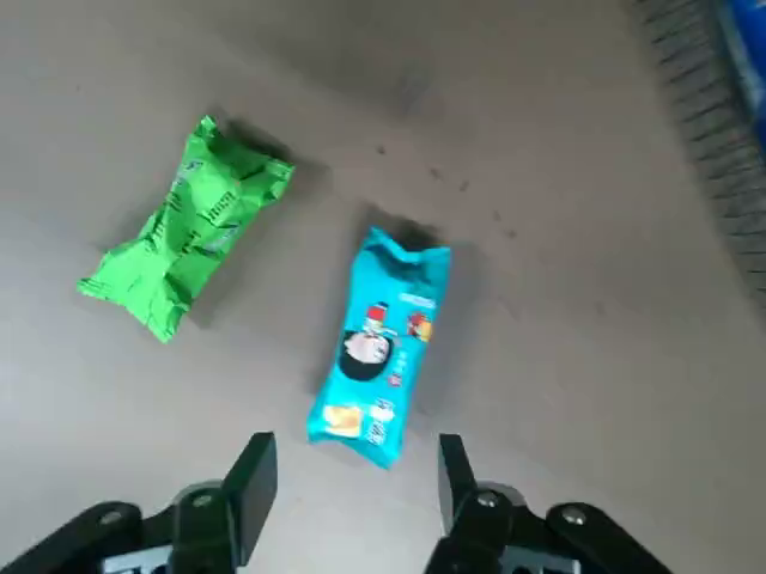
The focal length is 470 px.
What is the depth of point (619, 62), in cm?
28.9
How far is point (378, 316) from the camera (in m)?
0.254
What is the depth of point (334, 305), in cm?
28.7
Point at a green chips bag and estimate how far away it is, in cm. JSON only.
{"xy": [187, 257], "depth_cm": 24.4}
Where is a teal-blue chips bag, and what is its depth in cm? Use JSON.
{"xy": [377, 348], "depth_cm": 25.4}
